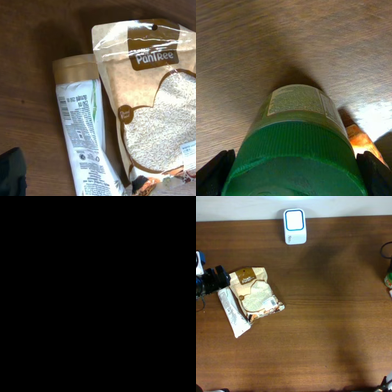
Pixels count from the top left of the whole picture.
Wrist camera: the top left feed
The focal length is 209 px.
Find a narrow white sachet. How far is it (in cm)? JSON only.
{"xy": [81, 136], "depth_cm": 21.8}
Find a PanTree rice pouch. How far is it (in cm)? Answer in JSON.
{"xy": [161, 109], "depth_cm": 27.4}
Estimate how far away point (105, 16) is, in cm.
26.9
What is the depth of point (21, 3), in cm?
23.9
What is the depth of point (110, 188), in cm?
22.7
